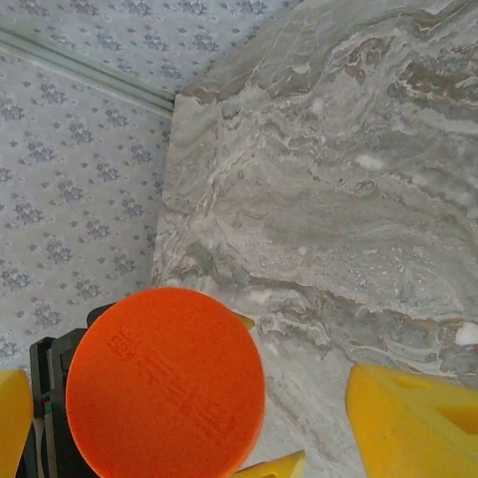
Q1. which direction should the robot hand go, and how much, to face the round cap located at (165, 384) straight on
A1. 5mm to the left; 5mm up

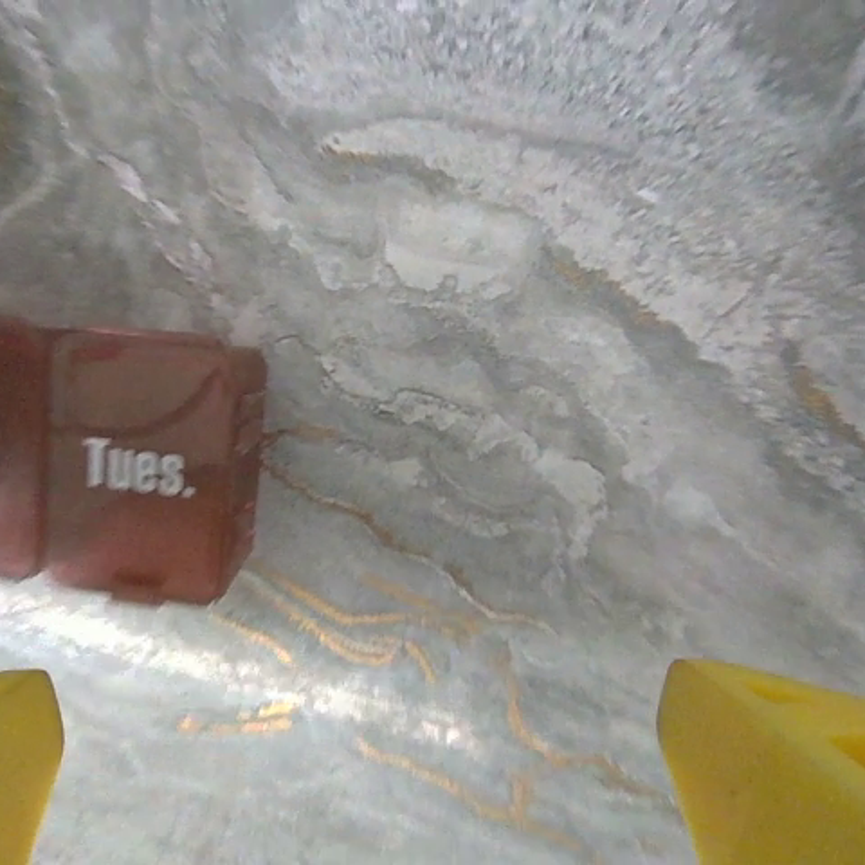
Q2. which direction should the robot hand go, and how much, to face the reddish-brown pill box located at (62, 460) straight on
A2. 43mm to the left; 25mm up

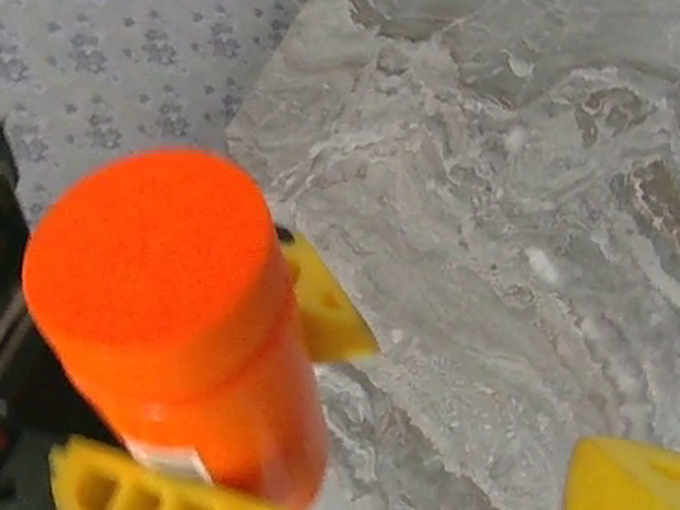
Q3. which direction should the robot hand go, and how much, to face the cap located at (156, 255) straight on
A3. 21mm to the left; 5mm up

